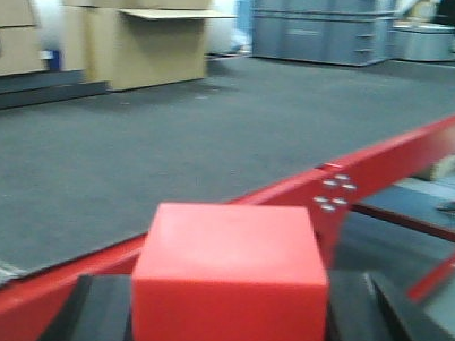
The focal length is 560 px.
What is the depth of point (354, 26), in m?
2.23
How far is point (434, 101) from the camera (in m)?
1.59
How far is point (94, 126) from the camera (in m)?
1.31
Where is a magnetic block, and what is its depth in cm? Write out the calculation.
Position in the image: (230, 318)
Edges: (131, 323), (323, 329)
Size in pixels = √((323 − 131)² + (329 − 323)²) = 192 px
Physical size ≈ 3.4 cm
Depth = focal length × physical size ÷ size in pixels = 560 × 3.4 ÷ 192 = 9.9 cm
